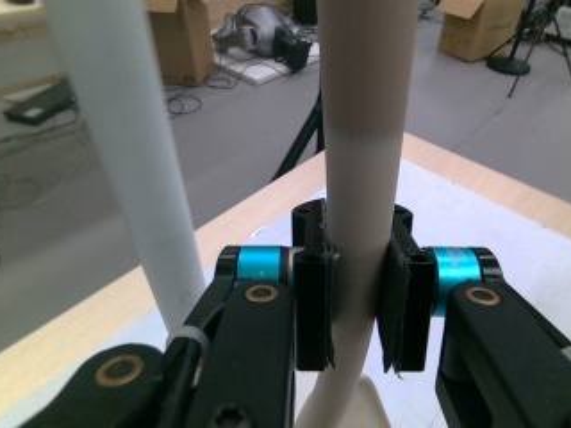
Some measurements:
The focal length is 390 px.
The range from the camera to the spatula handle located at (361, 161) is 0.07 m.
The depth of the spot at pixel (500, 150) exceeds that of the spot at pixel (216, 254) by 1.27 m.
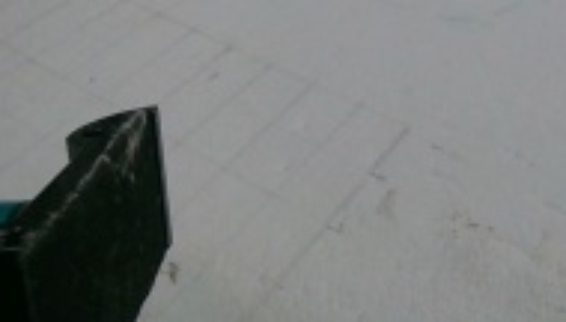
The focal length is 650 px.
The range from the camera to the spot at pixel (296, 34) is 0.25 m.
